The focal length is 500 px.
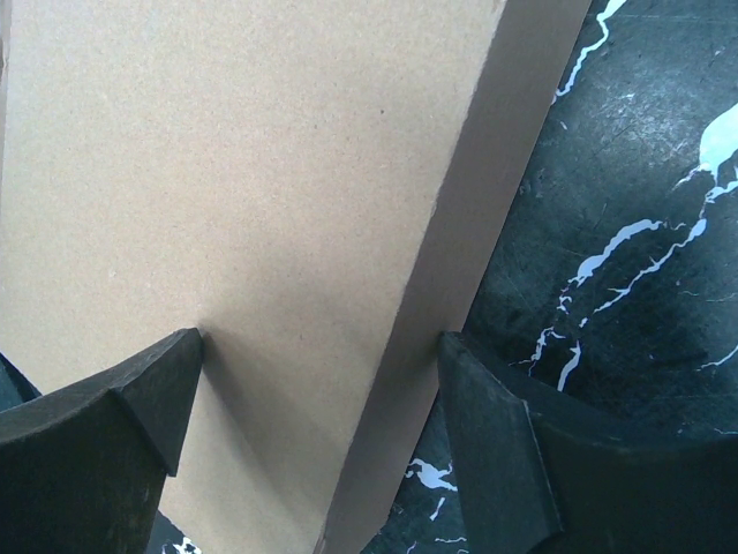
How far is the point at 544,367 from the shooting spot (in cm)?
15.7

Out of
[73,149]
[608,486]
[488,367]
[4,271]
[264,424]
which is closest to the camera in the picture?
[608,486]

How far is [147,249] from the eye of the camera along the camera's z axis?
15.4 cm

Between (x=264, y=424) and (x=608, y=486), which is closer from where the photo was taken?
(x=608, y=486)

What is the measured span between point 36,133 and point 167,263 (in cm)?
8.3

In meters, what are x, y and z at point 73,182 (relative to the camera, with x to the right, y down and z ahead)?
(-0.104, -0.033, 0.170)

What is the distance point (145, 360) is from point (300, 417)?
0.136ft

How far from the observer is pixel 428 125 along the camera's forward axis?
103mm

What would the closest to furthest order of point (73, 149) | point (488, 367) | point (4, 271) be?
1. point (488, 367)
2. point (73, 149)
3. point (4, 271)

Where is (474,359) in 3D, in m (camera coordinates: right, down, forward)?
(0.024, 0.019, 0.117)

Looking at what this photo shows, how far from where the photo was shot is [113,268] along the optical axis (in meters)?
0.164

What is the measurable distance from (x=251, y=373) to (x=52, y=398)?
5.5 centimetres

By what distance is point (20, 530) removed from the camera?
6.2 centimetres

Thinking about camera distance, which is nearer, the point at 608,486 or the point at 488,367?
the point at 608,486

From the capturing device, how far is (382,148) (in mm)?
109

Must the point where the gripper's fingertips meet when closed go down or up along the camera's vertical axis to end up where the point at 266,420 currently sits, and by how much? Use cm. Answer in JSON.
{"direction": "down", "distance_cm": 2.0}

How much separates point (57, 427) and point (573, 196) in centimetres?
13.8

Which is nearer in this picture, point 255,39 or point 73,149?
point 255,39

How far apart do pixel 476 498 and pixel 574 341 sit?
6.3 centimetres

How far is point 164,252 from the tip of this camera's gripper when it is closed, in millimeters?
54

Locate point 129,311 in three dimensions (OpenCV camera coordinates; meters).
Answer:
(-0.080, 0.011, 0.163)

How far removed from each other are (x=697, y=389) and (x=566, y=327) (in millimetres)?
36

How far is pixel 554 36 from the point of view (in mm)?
125

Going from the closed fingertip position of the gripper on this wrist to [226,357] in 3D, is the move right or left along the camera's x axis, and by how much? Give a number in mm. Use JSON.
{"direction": "left", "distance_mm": 25}

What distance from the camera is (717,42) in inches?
4.99

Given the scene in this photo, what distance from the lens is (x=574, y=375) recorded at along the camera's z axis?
0.153 m

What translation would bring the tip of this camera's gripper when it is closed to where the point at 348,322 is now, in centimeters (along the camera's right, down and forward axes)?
(1.1, -0.8, -3.0)
